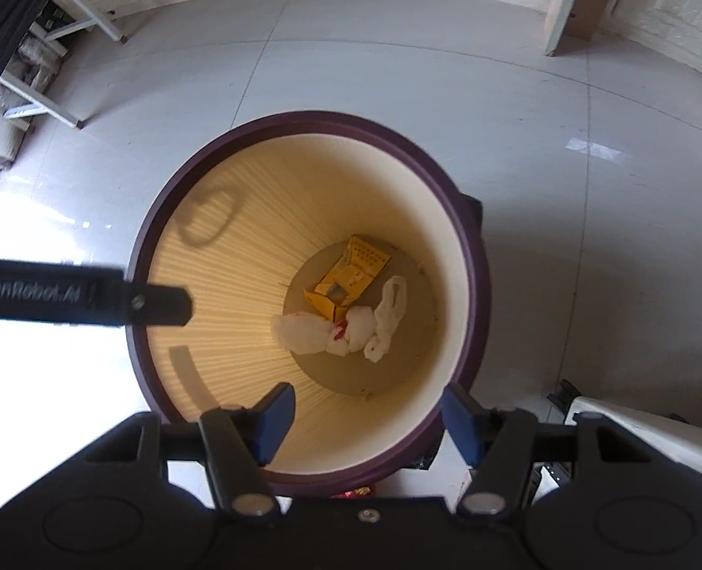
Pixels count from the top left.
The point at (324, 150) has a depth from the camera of 270 millimetres.
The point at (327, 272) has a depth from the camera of 478 millimetres.
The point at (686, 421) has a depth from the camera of 566 millimetres.
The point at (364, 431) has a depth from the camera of 286 millimetres.
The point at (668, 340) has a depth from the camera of 600 millimetres.
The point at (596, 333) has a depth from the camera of 636 millimetres.
